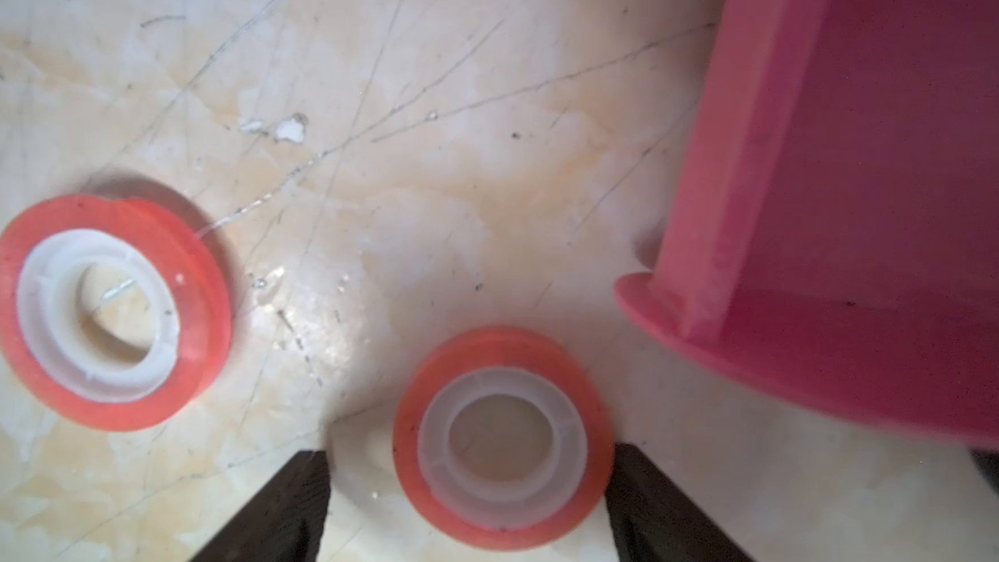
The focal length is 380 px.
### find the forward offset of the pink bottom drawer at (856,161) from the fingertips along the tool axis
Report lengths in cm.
Approximately 1.7 centimetres.

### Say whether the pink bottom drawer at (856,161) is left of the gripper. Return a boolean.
False

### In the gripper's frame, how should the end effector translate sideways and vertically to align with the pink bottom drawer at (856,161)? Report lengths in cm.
8.1 centimetres to the right, 7.0 centimetres up.

